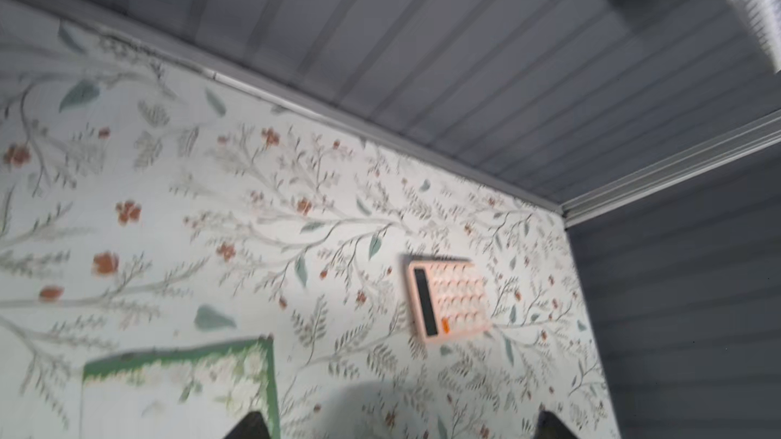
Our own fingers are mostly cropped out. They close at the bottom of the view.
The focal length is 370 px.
Identify whether the pink calculator is left or right of the gripper in the image.
That's right.
How far is the pink calculator in front of your fingers, counting only the gripper's forward direction?
The pink calculator: 307 millimetres.
